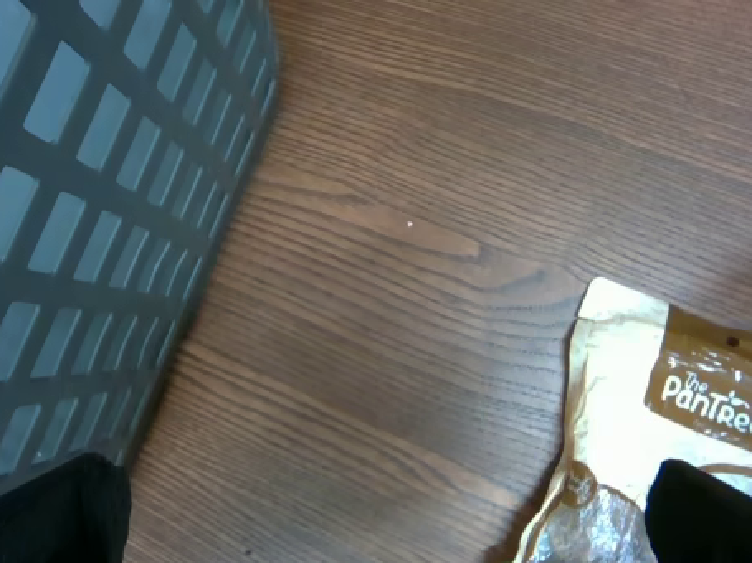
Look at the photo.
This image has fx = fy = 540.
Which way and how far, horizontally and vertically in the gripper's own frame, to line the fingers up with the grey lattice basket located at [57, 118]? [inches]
left 3.5 and up 2.0
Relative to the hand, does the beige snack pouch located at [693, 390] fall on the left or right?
right
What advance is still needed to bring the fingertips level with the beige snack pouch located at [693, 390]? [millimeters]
155
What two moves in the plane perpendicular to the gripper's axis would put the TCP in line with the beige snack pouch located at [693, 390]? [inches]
right 6.4 and down 3.6
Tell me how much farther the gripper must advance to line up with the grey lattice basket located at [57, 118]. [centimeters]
8.6
